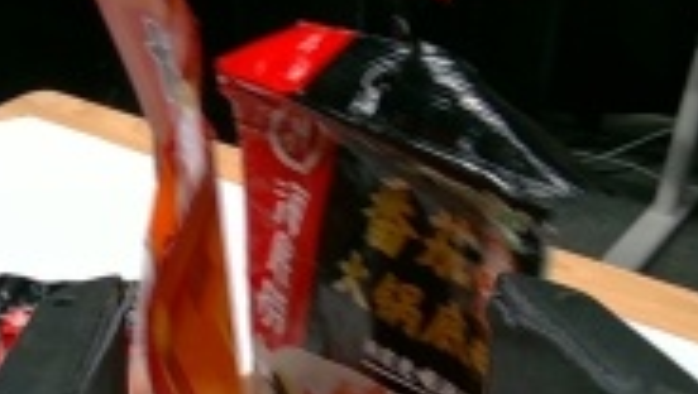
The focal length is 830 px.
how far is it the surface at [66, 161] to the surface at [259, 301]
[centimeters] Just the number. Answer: 37.5
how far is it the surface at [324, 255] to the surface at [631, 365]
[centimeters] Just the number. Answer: 21.2
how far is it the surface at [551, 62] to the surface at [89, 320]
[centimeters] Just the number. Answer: 175.5
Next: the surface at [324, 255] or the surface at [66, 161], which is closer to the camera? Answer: surface at [324, 255]
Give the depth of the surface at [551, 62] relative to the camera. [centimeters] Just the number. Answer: 176.3
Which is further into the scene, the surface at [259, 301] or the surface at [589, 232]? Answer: surface at [589, 232]
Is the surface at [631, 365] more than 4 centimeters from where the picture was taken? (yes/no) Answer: yes
